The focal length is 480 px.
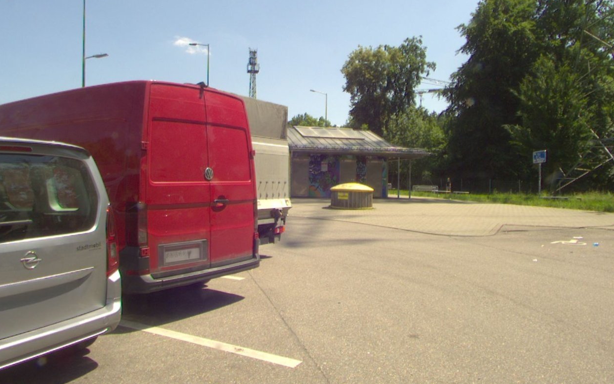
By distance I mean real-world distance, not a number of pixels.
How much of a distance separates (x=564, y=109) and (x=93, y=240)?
33779 mm

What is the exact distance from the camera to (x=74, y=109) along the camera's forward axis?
5.52 metres

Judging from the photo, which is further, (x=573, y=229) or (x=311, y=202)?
(x=311, y=202)

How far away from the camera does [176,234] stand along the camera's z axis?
5084 mm

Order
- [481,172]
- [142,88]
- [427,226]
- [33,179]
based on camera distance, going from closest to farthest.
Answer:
[33,179], [142,88], [427,226], [481,172]

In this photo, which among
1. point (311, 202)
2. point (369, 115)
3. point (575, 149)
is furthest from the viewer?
point (369, 115)

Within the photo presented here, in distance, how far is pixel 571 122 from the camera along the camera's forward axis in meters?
30.9

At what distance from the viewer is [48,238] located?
3.40m

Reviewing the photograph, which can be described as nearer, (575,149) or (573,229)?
(573,229)

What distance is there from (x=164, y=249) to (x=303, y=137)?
25525 millimetres

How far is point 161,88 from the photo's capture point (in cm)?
504

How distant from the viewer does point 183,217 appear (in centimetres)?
518

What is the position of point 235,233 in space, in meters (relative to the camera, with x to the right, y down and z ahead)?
(-0.87, 0.48, 5.85)

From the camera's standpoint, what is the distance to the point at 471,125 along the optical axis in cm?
5042

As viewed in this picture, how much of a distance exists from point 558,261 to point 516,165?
43.5 m

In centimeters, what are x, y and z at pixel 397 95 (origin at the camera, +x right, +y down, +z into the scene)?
(1161, -1197, 6269)

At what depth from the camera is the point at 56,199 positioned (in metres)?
4.05

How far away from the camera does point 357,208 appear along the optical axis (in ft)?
68.5

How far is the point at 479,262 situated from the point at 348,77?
56.5 metres

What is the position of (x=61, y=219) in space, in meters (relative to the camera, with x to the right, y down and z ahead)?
(-1.85, 0.20, 3.59)

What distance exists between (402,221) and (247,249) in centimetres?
1159

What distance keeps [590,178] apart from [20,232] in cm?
5913
